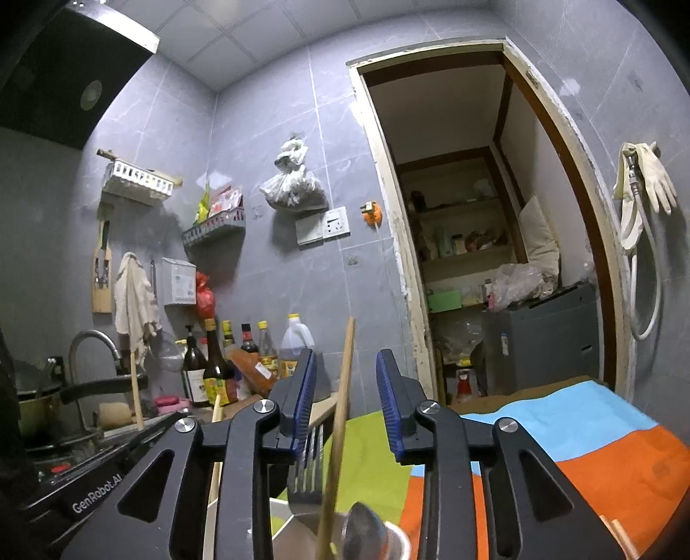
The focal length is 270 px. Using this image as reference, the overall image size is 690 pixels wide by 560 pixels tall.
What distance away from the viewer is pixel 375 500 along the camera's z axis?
0.224 meters

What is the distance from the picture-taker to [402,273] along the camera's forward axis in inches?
28.64

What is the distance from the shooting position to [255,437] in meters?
0.066

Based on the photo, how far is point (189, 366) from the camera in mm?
700

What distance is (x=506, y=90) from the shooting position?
1.005 m

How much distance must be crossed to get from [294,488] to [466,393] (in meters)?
1.612

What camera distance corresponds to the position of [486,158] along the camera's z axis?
1.715 meters

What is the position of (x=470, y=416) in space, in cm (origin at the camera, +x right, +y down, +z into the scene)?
(21.3, 21.4, 36.8)

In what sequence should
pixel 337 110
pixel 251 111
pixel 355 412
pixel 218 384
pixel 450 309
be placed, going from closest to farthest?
1. pixel 218 384
2. pixel 355 412
3. pixel 337 110
4. pixel 251 111
5. pixel 450 309

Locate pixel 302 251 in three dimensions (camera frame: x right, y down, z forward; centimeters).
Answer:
(-12.7, -11.5, 82.4)

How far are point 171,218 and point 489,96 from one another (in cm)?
202.9

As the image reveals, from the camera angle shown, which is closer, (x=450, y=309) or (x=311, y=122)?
(x=311, y=122)

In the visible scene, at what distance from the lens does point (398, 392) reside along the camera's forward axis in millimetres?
88

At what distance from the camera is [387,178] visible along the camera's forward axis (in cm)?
75.4

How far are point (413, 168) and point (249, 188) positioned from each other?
1531 millimetres

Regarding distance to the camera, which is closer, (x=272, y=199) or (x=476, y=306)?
(x=272, y=199)

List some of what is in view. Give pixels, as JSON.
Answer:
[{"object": "steel utensil cup", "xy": [387, 533]}, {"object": "spoon", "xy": [362, 532]}, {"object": "fork", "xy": [308, 470]}, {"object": "pale wooden chopstick", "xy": [341, 414]}]
